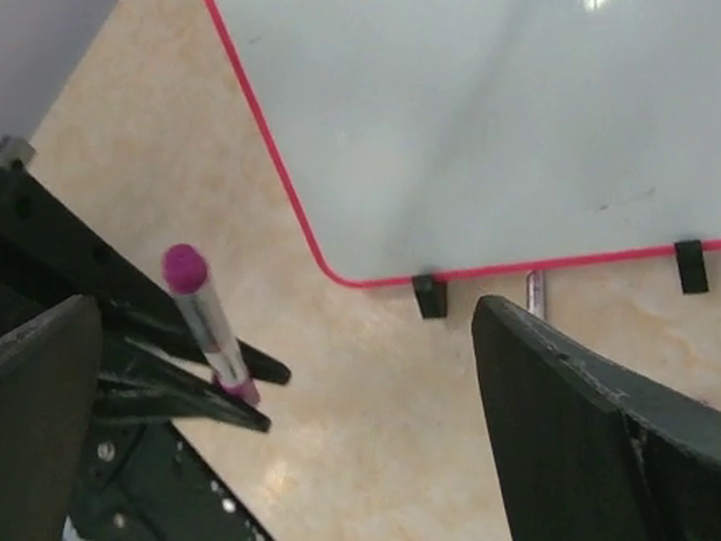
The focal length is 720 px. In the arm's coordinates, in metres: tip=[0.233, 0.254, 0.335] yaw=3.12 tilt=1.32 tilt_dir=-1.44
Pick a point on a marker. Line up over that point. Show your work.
Marker: pixel (220, 356)
Going straight down, the gripper lands at: (580, 441)
Error right in the picture ≈ -0.062 m
Error up in the picture ≈ 0.008 m
Picture right, in the arm's axes = (cos(yaw), sin(yaw)) = (cos(3.12), sin(3.12)) = (-1.000, 0.022)
Picture up, in the arm's axes = (-sin(yaw), cos(yaw)) = (-0.022, -1.000)
Move = error right × picture right + error up × picture up = -0.062 × (-1.000, 0.022) + 0.008 × (-0.022, -1.000) = (0.062, -0.009) m
Goal = tip + move = (0.233, 0.254) + (0.062, -0.009) = (0.295, 0.245) m
Length of the move = √(0.062² + (-0.009)²) = 0.063 m
Already lined up (within 0.02 m)? 0.063 ≥ 0.02, so no
